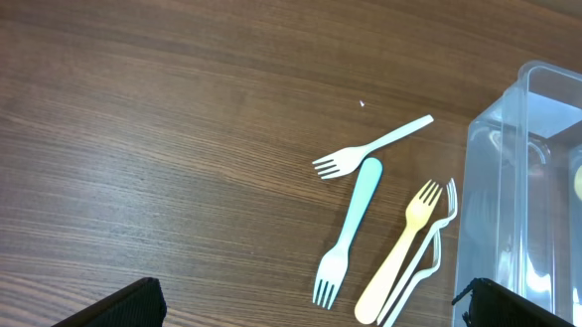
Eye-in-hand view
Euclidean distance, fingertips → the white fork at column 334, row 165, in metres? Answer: 0.25 m, roughly.
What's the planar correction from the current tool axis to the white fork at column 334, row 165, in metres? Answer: Move the gripper 0.02 m to the right and 0.06 m down.
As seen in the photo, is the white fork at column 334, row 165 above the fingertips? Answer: Yes.
